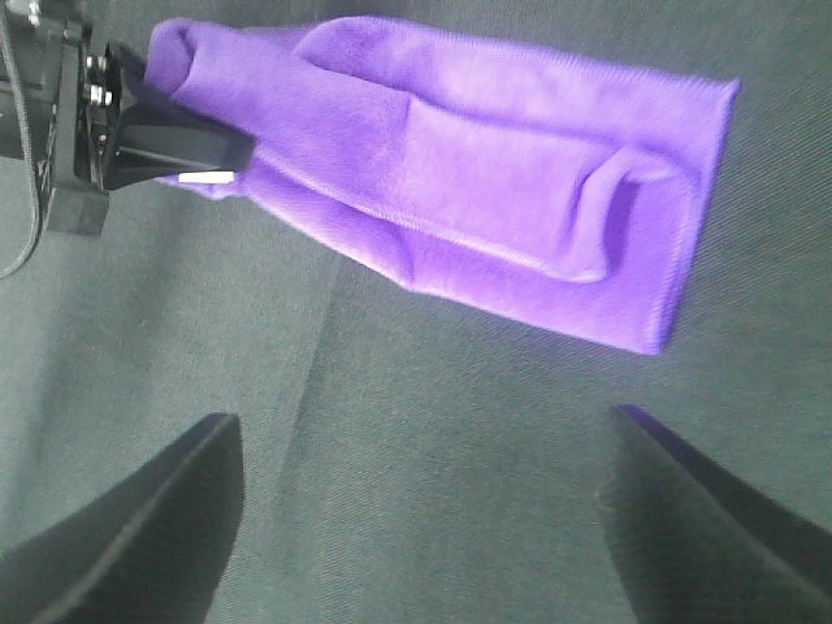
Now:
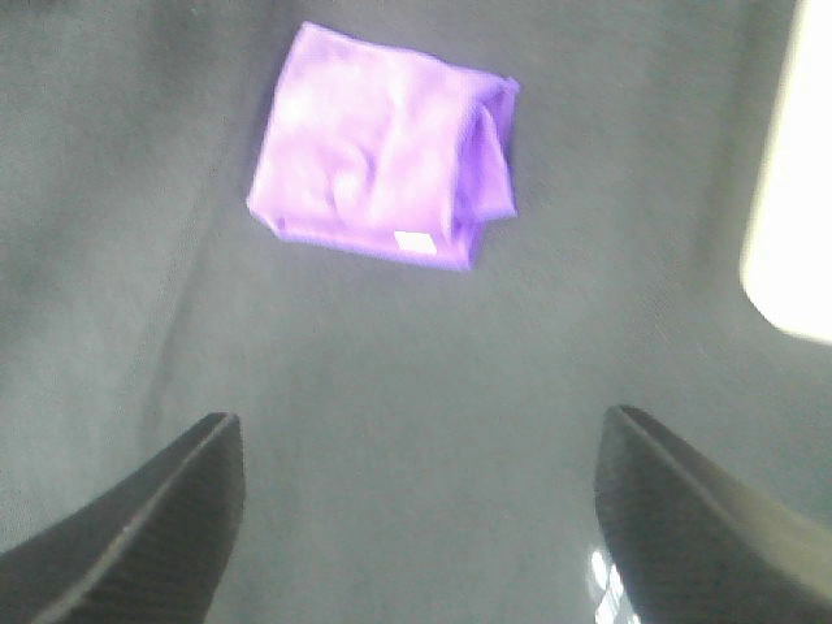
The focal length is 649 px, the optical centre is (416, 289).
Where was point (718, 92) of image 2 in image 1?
out of view
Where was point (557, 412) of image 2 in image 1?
hidden
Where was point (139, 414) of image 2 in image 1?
[277, 481]
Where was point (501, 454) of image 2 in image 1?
hidden
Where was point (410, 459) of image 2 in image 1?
[573, 580]
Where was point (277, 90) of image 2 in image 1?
[409, 114]
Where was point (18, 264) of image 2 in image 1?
[160, 312]
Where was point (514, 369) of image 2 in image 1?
hidden
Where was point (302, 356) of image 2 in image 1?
[443, 439]
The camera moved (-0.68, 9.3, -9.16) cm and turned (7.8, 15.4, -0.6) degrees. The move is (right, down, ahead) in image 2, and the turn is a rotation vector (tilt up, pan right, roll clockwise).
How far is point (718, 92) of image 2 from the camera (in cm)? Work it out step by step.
Match in image 1: out of view, so can't triangulate
Estimated depth: about 43.6 cm
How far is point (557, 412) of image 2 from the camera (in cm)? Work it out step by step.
Match in image 1: hidden, so can't triangulate
Estimated depth: about 42.2 cm
